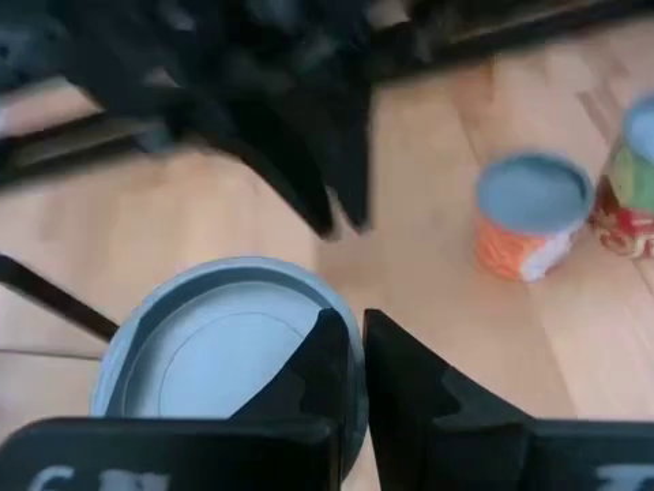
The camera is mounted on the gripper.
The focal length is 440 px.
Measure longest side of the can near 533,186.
79mm
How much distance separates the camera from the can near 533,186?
259mm
